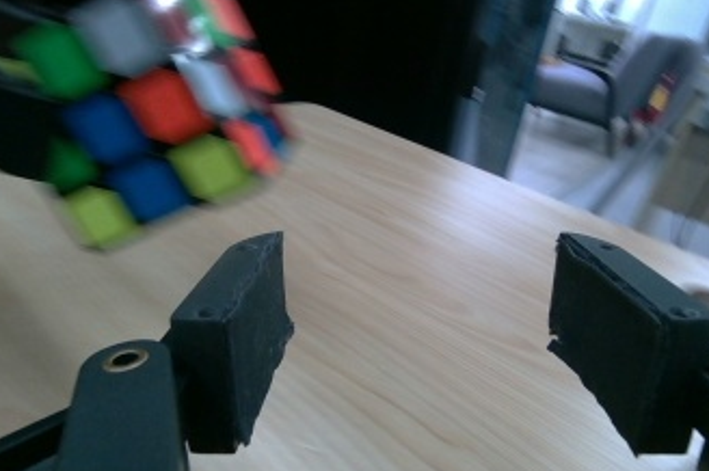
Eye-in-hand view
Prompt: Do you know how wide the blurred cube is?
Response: 0.6 inches.

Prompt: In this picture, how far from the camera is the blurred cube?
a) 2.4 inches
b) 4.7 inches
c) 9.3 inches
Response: b

